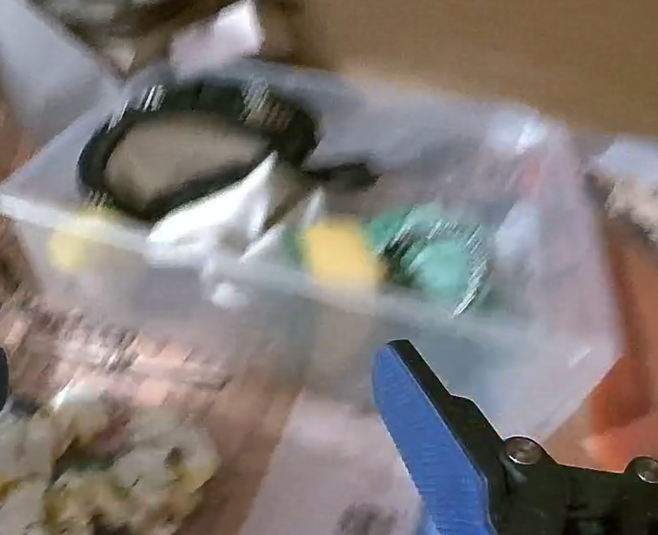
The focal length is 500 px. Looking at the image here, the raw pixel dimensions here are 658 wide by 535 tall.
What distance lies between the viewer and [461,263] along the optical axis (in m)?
0.228

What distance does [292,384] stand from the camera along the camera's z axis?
0.701ft

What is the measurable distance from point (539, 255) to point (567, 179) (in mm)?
46

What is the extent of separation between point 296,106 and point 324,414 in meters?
0.144

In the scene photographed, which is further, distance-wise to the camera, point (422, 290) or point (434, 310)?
point (422, 290)

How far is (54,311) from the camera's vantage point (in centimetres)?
22.7

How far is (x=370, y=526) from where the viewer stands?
172 millimetres

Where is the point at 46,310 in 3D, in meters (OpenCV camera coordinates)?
(-0.142, 0.025, 0.227)

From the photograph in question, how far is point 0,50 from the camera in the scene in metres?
0.267

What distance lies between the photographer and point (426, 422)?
3.79 inches

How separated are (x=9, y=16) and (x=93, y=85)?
8.2 centimetres

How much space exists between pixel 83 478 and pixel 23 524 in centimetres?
2.5

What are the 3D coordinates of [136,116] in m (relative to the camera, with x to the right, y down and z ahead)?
(-0.086, -0.069, 0.210)

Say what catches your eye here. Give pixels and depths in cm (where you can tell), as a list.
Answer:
- black looped band (202, 149)
- table (121, 376): 20.7 cm
- clear rectangular plastic box (316, 238)

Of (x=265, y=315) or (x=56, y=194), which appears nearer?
(x=265, y=315)

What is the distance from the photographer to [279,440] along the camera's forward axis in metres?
0.195

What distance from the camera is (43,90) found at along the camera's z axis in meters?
0.284

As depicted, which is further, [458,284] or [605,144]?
[605,144]
